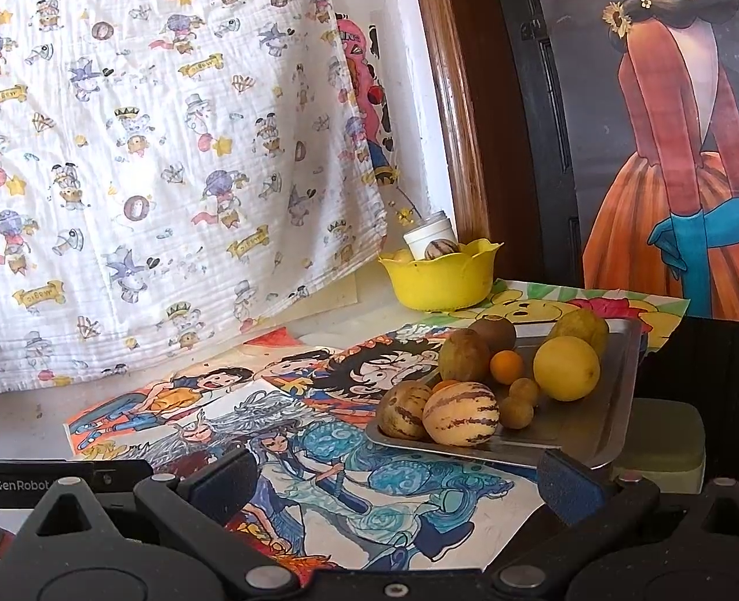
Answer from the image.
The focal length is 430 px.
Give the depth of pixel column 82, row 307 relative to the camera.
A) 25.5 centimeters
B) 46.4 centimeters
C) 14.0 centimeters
B
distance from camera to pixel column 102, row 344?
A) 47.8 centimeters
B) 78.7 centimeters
A
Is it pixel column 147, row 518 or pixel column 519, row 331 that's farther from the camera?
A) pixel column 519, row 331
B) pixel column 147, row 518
A
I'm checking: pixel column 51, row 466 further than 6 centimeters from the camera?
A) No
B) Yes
B
